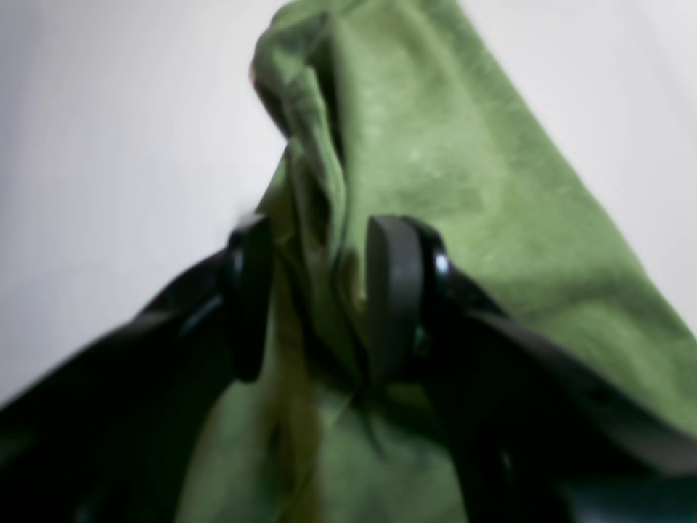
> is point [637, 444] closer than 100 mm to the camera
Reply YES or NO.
YES
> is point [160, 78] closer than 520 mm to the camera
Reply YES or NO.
YES
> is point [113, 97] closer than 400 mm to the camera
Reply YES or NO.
YES
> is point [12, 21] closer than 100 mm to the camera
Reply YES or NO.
NO
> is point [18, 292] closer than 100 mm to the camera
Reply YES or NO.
NO
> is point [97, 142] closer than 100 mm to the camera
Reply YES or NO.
NO
